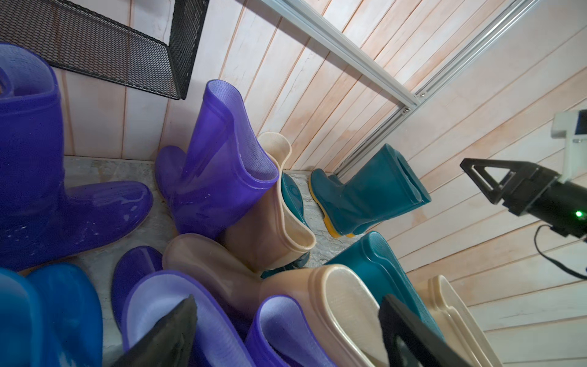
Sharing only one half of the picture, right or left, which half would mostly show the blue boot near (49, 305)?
left
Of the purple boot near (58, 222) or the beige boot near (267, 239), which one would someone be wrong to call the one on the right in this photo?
the purple boot
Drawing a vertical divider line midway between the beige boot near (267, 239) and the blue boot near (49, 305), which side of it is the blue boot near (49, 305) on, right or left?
left
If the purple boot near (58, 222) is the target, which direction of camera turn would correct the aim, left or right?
left
